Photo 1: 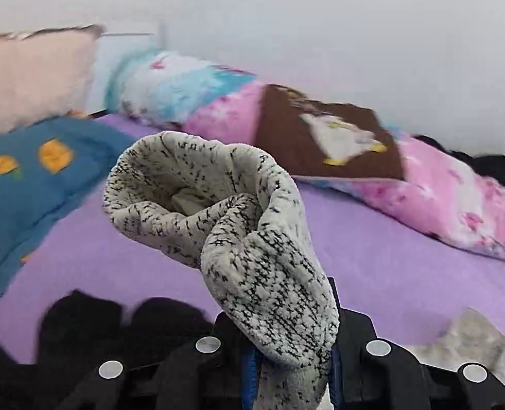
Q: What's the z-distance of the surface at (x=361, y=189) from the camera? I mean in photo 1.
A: 88.1 cm.
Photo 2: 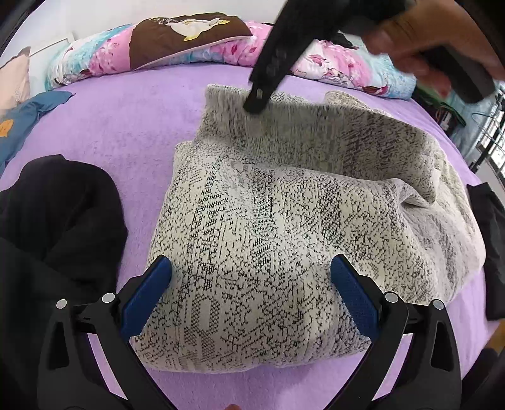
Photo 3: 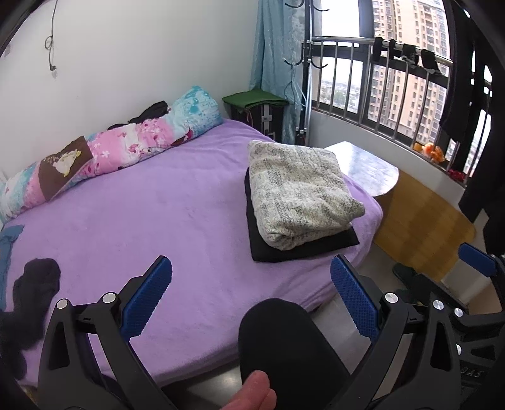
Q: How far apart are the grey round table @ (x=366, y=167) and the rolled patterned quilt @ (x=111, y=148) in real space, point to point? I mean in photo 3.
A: 134.5 cm.
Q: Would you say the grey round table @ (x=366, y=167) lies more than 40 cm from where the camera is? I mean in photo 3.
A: Yes.
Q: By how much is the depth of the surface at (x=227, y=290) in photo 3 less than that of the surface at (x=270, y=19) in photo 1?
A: 71.5 cm.
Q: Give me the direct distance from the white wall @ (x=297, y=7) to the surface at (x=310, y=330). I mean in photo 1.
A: 128.1 cm.
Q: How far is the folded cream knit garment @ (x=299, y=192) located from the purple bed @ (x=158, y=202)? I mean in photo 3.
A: 48.8 cm.
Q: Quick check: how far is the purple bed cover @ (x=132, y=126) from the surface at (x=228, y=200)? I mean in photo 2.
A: 29.0 cm.
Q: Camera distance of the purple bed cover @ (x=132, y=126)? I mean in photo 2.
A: 28.6 cm.
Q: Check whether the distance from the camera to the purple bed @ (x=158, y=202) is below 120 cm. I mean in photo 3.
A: Yes.
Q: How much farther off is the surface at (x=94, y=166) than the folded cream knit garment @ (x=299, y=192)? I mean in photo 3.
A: 34.3 cm.
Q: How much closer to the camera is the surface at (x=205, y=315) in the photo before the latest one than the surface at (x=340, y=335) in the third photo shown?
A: 61.7 cm.
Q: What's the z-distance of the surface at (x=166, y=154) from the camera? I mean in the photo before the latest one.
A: 24.7 cm.
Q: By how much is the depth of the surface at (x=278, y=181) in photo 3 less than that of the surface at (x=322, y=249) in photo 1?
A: 17.2 cm.
